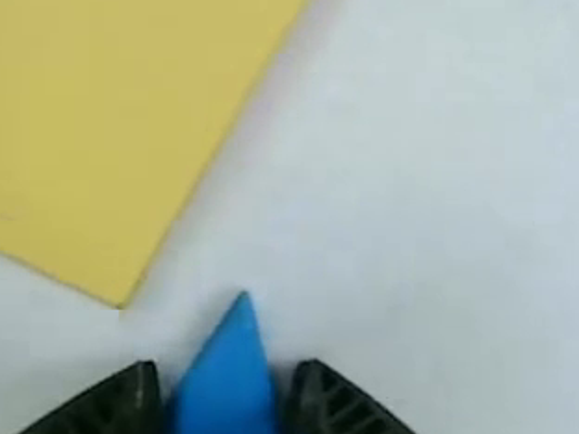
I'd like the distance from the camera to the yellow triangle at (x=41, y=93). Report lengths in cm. 10.1 cm
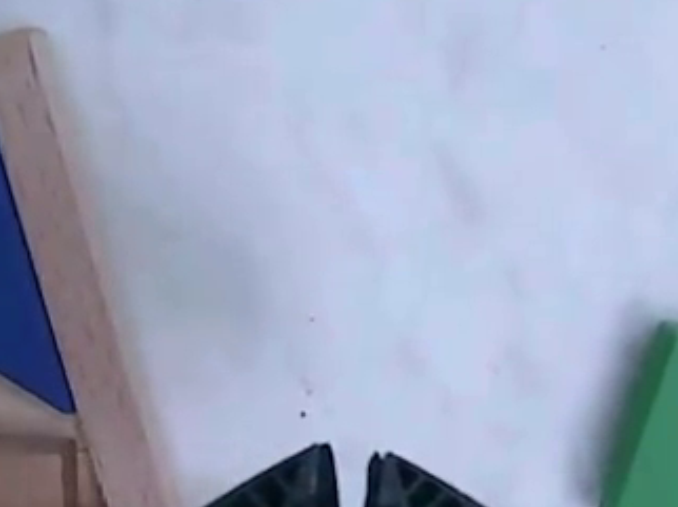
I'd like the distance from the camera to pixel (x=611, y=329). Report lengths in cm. 15.1 cm
